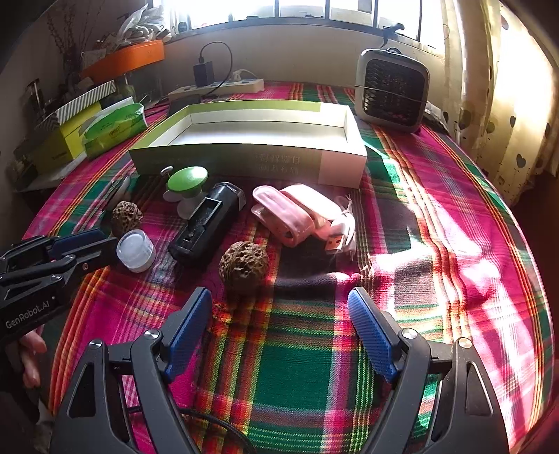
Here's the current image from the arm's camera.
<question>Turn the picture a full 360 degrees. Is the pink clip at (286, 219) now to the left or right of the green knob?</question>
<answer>right</answer>
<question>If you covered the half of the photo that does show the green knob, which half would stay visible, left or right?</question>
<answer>right</answer>
